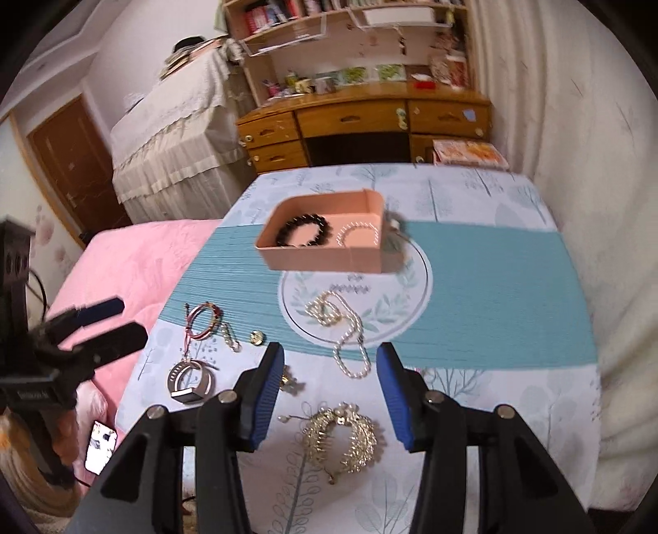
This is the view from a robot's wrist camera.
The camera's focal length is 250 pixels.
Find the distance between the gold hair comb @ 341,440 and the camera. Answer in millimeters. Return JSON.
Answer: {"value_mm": 208}
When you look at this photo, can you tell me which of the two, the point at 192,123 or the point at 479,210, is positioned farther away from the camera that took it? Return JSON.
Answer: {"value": "point at 192,123"}
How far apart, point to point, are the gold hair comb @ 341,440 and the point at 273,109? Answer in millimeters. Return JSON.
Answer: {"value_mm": 1274}
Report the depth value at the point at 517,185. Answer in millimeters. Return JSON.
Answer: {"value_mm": 377}
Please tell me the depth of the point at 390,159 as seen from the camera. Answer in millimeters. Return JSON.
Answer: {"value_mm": 1173}
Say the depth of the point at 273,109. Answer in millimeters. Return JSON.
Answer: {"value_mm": 973}
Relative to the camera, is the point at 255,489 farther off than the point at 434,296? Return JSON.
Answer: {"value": false}
